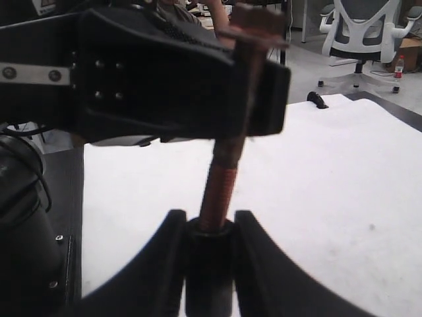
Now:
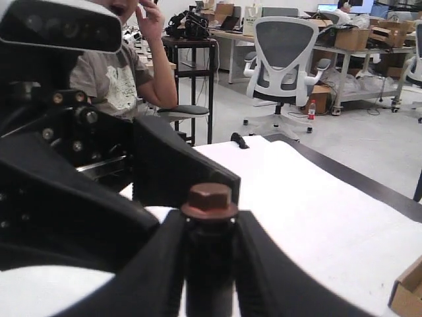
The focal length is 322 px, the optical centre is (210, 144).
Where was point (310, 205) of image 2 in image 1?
[400, 168]
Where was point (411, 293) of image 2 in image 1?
out of view
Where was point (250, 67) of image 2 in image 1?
[326, 22]
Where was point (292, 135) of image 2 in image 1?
[374, 96]
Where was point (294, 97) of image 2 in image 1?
[378, 53]
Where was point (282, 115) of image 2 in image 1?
[363, 74]
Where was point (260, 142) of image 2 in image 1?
[341, 101]
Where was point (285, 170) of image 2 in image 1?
[370, 130]
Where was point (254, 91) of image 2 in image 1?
[331, 48]
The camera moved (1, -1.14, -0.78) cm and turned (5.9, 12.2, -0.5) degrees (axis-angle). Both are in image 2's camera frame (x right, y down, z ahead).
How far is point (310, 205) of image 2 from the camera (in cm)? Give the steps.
In image 1: (400, 168)
Lens distortion: small
Without the rotation = (400, 168) rotated by (-5.9, -12.2, 0.5) degrees = (318, 199)
Disparity in x = 318 - 310 = 8 px, too small to triangulate
Depth ≈ 55.0 cm
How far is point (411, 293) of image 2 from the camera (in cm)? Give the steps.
In image 1: out of view, so can't triangulate
Depth ≈ 34.2 cm
